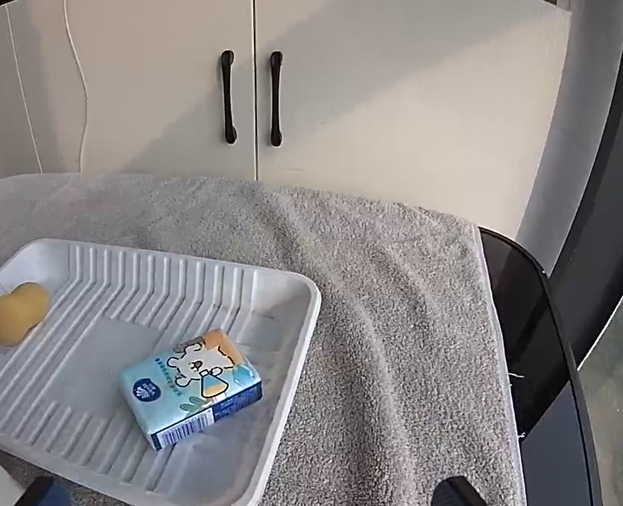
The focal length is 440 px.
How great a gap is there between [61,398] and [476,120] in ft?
1.763

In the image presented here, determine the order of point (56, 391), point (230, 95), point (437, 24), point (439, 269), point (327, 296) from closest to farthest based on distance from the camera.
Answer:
point (56, 391)
point (327, 296)
point (439, 269)
point (437, 24)
point (230, 95)

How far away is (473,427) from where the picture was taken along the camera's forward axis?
257 mm

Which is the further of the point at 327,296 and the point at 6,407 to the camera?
the point at 327,296

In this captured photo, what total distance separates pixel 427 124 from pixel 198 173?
0.327 m

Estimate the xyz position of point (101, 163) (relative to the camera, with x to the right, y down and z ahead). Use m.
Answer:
(-0.321, -0.156, 0.628)

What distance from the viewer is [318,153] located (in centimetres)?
58.1

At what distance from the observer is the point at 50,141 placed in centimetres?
61.5

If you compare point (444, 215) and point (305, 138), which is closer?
point (444, 215)

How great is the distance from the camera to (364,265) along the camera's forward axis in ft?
1.300

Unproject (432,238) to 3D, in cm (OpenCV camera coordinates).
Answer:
(12.6, -1.9, 45.0)

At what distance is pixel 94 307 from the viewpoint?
1.054ft

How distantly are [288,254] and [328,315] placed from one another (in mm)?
87

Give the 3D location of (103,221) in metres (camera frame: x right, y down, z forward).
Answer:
(-0.222, -0.042, 0.439)

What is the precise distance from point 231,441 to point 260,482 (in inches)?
2.05

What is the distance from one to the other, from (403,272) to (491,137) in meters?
0.270

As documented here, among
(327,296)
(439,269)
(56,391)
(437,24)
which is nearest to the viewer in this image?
(56,391)

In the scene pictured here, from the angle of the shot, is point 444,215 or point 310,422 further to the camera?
point 444,215

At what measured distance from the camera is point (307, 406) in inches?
10.38

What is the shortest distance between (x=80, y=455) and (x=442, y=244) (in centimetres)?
37.9

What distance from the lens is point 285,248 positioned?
1.327 feet

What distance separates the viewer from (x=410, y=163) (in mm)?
565

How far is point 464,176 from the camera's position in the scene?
0.562 m
